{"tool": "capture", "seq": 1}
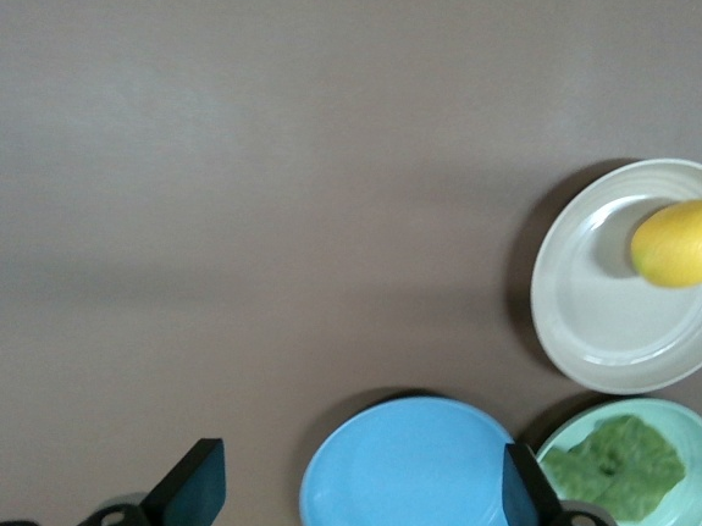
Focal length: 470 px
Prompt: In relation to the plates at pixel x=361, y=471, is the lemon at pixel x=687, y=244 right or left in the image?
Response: Right.

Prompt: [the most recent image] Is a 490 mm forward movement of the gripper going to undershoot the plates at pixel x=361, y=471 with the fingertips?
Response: No.

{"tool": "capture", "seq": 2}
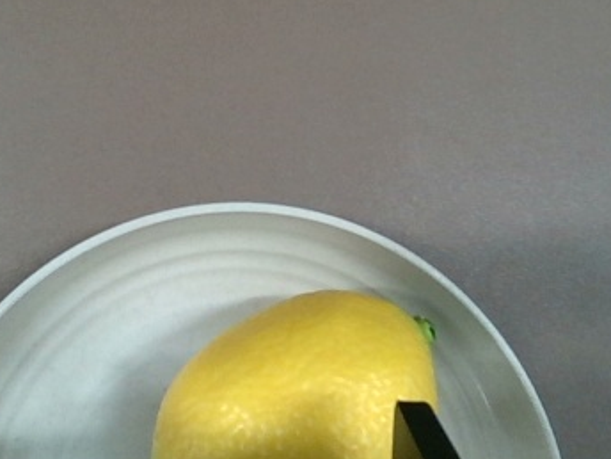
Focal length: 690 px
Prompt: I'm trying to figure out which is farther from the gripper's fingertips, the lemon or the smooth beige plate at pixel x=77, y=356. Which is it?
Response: The smooth beige plate.

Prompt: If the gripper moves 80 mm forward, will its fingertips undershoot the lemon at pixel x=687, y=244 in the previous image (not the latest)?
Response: Yes.

